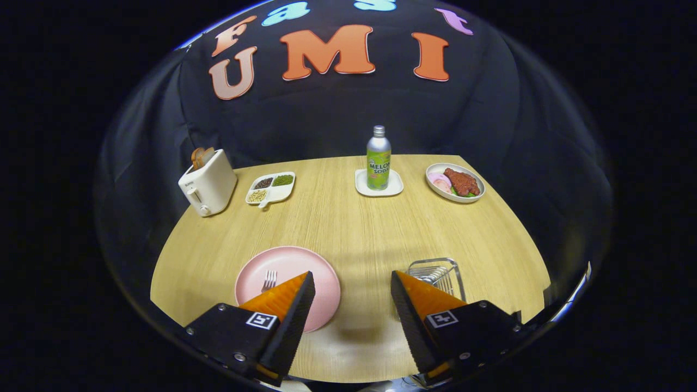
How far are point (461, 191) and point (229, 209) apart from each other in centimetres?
70.1

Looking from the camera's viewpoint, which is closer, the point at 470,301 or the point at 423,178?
the point at 470,301

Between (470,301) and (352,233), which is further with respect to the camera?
(352,233)

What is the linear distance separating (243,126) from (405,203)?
78.6 cm

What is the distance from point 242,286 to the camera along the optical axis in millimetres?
256

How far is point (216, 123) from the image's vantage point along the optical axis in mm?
607

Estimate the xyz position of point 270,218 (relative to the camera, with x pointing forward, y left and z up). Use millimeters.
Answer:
(436, 216, -46)

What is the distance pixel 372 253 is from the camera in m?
0.342

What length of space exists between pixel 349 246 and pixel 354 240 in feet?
0.064

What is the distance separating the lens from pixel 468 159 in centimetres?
73.5

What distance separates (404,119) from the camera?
0.632m

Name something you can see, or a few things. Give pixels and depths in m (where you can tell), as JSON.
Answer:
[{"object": "pink plate", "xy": [321, 275], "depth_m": 0.298}, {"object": "soda bottle", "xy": [378, 158], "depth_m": 0.422}, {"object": "desk", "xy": [359, 228], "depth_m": 0.397}, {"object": "fork", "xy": [269, 280], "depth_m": 0.287}, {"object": "small square coaster", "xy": [395, 188], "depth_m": 0.503}, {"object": "wire cutlery holder", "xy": [438, 272]}]

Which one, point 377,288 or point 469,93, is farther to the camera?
point 469,93

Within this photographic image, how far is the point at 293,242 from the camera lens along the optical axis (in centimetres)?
37.2

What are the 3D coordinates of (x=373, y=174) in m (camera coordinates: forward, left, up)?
(0.464, -0.054, 0.087)

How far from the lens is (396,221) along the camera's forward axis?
1.337ft

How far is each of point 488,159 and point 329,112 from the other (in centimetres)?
81.8

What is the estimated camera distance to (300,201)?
1.593ft
